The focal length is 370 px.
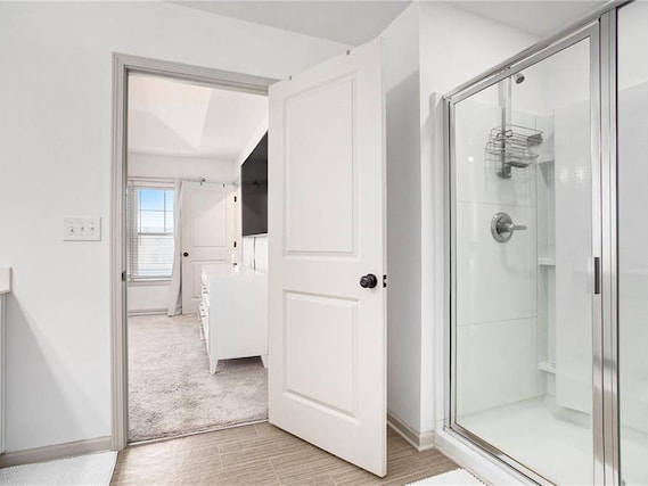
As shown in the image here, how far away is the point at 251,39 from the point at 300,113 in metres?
0.61

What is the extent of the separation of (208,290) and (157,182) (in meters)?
3.36

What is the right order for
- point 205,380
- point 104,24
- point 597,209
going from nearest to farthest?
point 597,209 → point 104,24 → point 205,380

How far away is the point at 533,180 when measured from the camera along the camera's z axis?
6.04ft

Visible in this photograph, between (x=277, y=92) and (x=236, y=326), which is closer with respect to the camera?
(x=277, y=92)

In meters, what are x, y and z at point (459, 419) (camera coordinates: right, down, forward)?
(0.72, 0.93, 1.95)

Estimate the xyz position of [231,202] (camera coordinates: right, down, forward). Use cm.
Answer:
(-150, -67, 619)

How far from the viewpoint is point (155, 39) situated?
2056mm

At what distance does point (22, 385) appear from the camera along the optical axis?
1845mm

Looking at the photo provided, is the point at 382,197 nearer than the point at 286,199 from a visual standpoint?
Yes

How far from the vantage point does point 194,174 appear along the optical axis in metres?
6.07

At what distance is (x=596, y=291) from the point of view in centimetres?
131

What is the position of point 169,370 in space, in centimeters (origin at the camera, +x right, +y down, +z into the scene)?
(-132, 109, 326)

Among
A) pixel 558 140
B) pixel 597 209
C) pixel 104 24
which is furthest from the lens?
pixel 104 24

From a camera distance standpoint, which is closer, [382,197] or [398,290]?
[382,197]

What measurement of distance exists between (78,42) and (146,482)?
213 cm

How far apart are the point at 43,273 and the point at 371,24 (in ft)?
7.39

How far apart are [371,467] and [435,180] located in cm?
147

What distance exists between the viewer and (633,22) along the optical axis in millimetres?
1276

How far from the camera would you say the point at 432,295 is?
6.65 ft

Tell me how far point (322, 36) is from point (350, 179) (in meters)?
1.14

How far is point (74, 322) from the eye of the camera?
1919 millimetres

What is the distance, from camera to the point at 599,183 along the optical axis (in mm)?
1303
